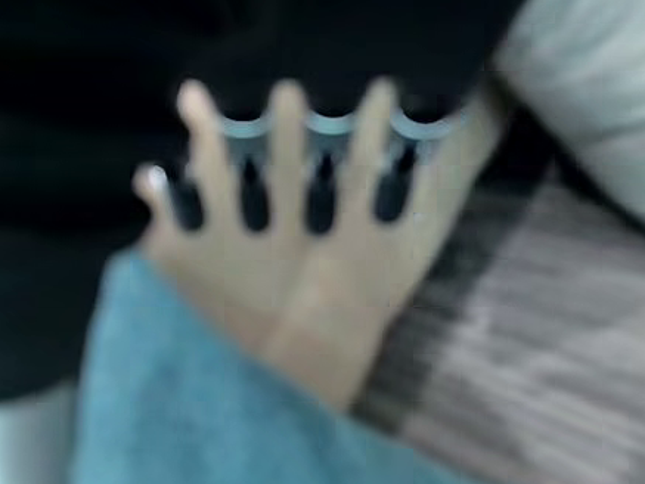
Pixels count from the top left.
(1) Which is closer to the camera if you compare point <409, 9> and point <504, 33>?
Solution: point <409, 9>
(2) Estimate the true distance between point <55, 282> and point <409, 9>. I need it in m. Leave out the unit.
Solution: 0.070
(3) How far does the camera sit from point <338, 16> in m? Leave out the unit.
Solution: 0.079
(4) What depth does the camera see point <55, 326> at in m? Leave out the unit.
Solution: 0.078
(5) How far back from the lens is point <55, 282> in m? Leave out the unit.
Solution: 0.073
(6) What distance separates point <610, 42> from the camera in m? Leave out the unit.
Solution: 0.296
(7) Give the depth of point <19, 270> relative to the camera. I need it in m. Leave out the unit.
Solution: 0.068
